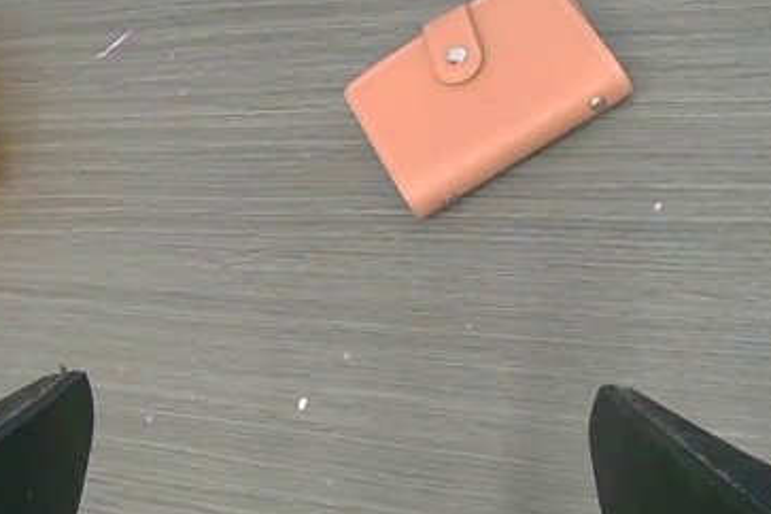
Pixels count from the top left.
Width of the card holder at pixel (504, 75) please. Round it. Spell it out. Ten centimetres
